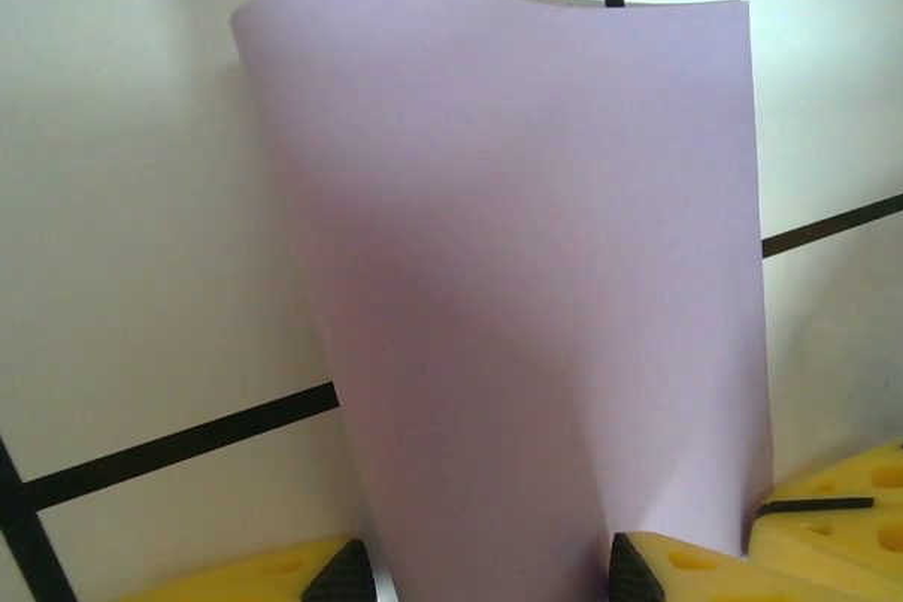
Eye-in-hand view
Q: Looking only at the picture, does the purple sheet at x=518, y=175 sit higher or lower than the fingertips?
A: higher
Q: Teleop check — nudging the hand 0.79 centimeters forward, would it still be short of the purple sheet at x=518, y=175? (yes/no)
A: yes
